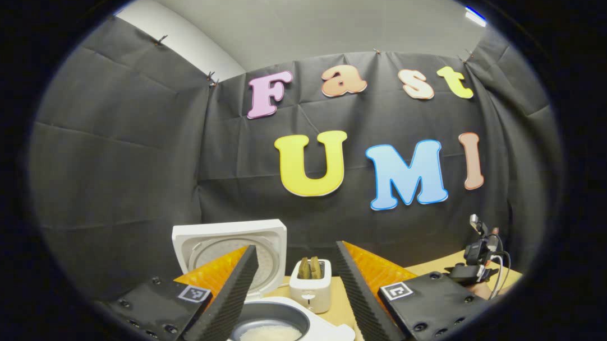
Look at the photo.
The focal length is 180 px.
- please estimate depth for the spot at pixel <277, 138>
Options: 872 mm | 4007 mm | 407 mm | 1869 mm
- 872 mm
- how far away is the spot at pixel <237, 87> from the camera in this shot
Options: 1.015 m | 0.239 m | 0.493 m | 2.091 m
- 1.015 m
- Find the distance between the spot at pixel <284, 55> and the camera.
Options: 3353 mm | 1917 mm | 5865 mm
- 1917 mm
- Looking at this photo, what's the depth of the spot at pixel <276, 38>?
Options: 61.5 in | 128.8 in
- 61.5 in
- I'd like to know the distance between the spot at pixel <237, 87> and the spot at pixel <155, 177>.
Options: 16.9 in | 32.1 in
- 32.1 in
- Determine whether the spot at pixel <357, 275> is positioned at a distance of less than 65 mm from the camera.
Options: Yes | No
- No
